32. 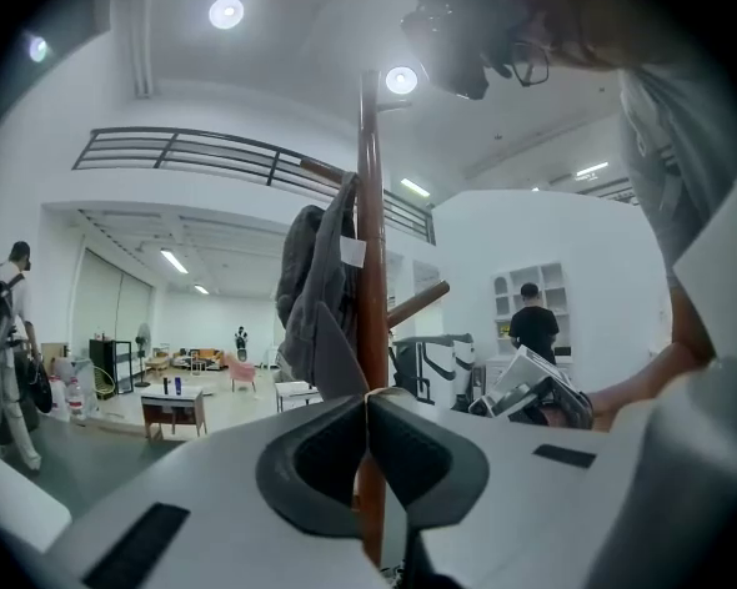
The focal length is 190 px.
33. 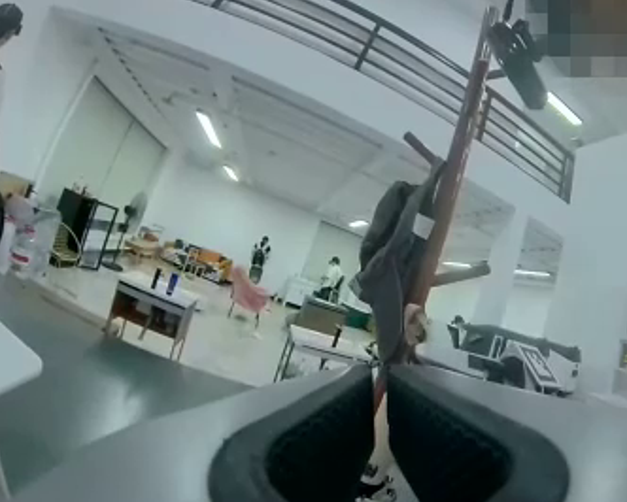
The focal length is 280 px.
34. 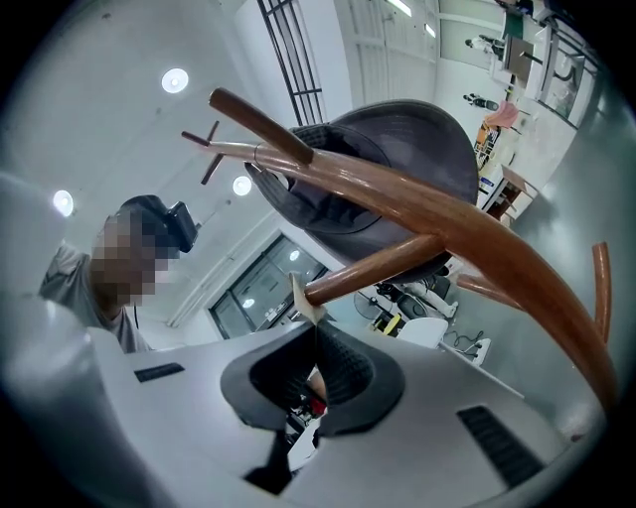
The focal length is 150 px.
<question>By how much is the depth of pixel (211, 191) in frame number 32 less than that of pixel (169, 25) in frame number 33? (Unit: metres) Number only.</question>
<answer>0.47</answer>
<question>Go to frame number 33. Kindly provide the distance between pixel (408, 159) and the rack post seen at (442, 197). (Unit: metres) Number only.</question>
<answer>2.46</answer>
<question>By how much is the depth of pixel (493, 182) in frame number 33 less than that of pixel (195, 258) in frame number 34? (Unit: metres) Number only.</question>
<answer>1.24</answer>
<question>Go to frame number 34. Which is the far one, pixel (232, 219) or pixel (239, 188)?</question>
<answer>pixel (232, 219)</answer>
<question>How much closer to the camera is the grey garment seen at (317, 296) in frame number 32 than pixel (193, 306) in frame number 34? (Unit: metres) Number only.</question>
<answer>3.60</answer>
